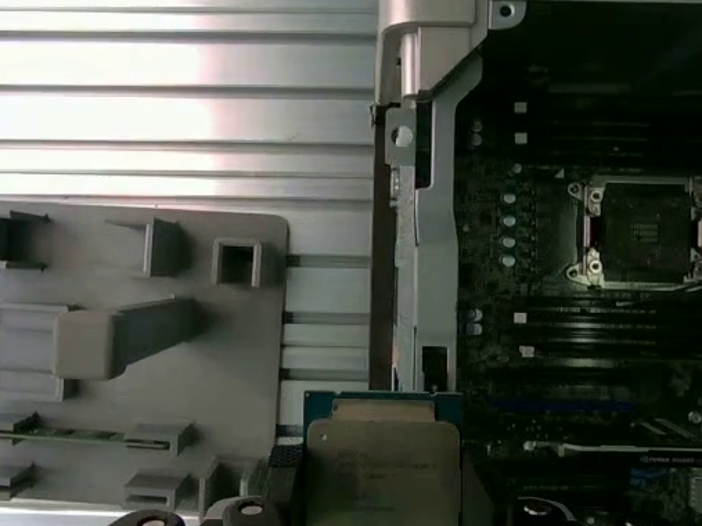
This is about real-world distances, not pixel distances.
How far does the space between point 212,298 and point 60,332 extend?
0.144 metres

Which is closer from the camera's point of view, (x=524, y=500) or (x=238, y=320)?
(x=524, y=500)

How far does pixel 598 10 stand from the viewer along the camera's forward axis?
226 mm

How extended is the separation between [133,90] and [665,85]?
1.181ft

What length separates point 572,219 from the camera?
1.188 ft

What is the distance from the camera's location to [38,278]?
1.262ft

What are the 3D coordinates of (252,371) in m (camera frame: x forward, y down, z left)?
(0.383, 0.075, 0.068)

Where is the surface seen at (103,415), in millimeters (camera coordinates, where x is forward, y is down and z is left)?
(383, 107, 173)

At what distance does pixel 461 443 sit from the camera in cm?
15.4

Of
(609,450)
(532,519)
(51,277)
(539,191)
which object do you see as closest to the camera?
(532,519)

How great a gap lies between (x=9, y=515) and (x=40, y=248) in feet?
0.630

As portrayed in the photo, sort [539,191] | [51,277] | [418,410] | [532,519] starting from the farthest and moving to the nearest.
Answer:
1. [51,277]
2. [539,191]
3. [418,410]
4. [532,519]

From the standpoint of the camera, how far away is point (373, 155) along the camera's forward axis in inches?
15.30

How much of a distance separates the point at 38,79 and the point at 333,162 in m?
0.224

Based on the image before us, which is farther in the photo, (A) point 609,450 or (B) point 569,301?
(B) point 569,301

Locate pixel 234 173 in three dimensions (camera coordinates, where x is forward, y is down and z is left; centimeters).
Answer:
(39.0, -6.4, 8.3)

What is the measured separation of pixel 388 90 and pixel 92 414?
0.972 feet

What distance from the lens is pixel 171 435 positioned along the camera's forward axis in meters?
0.361

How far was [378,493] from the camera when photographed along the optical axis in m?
0.151

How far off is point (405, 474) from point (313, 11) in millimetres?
339

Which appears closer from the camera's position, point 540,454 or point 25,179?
point 540,454

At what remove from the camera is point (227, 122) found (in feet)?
1.281

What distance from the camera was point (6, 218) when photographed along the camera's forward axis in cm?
35.2
